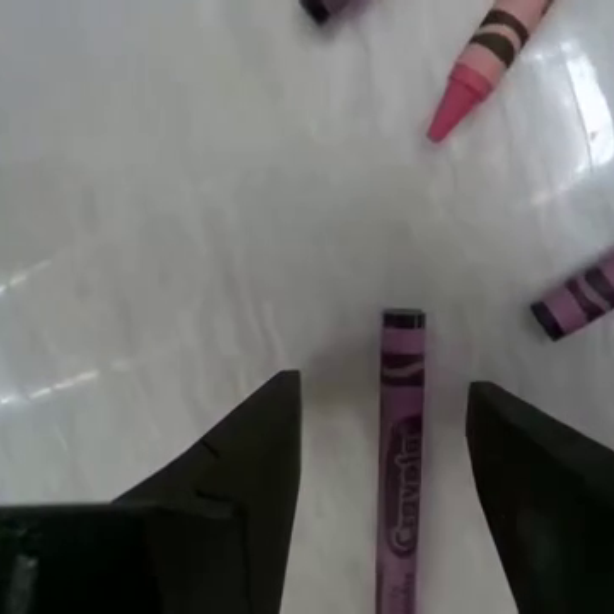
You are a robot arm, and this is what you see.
Q1. Tell me: which way should the gripper move sideways to line up with the red crayon located at x=493, y=65, left or right? Format: JSON
A1. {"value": "right"}

Q2. would the gripper's fingertips end up beyond the red crayon located at x=493, y=65 after going 2 centimeters forward? Format: JSON
A2. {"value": true}

